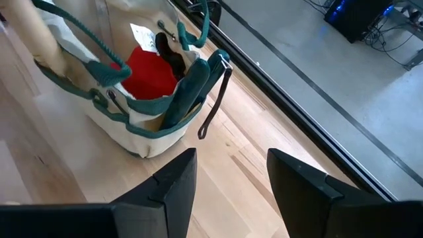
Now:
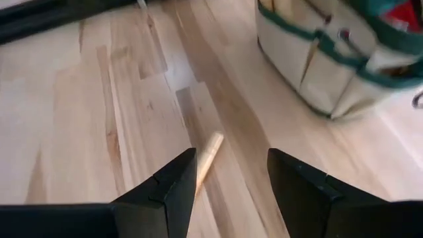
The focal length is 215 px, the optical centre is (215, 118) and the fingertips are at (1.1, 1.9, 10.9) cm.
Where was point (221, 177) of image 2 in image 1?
out of view
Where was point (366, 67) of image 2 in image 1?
[129, 122]
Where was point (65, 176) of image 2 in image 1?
out of view
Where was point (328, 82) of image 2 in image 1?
[119, 132]
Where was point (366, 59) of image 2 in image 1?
[128, 116]
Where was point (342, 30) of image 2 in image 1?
[110, 91]
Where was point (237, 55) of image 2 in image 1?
[51, 105]
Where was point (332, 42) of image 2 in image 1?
[106, 101]
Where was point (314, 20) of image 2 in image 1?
[90, 81]
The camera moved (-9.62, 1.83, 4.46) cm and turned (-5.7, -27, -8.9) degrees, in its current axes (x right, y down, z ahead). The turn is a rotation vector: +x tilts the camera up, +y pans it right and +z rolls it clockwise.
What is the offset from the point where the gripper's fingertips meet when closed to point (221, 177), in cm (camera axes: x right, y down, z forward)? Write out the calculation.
Match in image 1: out of view, so can't triangulate
Estimated depth ≈ 24.2 cm
Right of the camera = (x − centre x) × depth / focal length = (221 − 215) × 24.2 / 215 = 0.7 cm
Down from the camera = (y − centre y) × depth / focal length = (177 − 118) × 24.2 / 215 = 6.6 cm
Offset = (right, down, depth) − fingertips = (0.7, 6.6, 24.2) − (1.1, 1.9, 10.9) = (-0.4, 4.7, 13.3) cm
Would the fingertips close on that exact spot? no
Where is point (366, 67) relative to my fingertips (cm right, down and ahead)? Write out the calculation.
Match in image 1: (129, 122)
Lens distortion: small
Without the rotation = (129, 122) rotated by (5.7, 27, 8.9) degrees = (236, 96)
Parallax in x = 236 − 366 = -130 px
Pixels from centre = 236 − 215 = 21 px
Depth = (focal length × move right − pixels from centre × move ahead) / parallax = (215 × (-9.62) − 21 × 4.46) / (-130) = (-2068.3 − 93.66) / (-130) = -2161.96 / (-130) = 16.6 cm
Right of the camera ≈ 11.8 cm
Down from the camera ≈ -4.0 cm
Offset = (right, down, depth) − fingertips = (11.8, -4.0, 16.6) − (1.1, 1.9, 10.9) = (10.7, -5.9, 5.7) cm
Would the fingertips close on that exact spot? no
